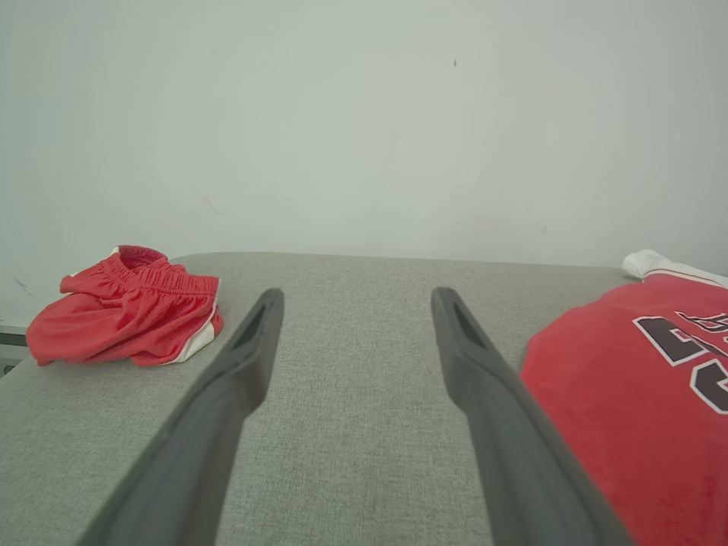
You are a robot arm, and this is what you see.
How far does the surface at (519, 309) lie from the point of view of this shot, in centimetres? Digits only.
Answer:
36.6
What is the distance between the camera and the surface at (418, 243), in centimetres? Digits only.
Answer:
66.7
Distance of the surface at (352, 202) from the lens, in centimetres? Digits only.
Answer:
64.5
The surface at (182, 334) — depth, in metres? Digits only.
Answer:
0.297
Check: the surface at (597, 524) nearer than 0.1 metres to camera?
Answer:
yes
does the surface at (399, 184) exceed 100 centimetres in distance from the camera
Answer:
no
